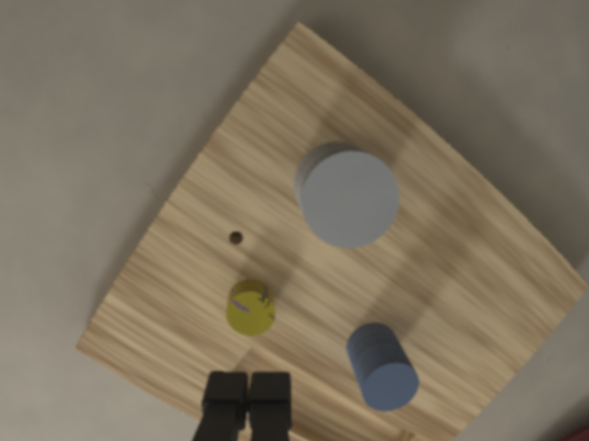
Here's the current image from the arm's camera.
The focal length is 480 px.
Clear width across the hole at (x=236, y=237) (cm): 0.6 cm
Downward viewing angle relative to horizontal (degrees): 74°
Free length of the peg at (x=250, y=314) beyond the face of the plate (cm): 1.3 cm
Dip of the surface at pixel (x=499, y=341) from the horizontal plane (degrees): 0°
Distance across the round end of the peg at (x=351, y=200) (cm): 3.2 cm
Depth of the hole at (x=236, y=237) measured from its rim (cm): 1.0 cm
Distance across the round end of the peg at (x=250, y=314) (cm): 1.9 cm
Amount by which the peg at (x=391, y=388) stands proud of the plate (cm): 3.3 cm
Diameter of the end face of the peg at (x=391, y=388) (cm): 2.3 cm
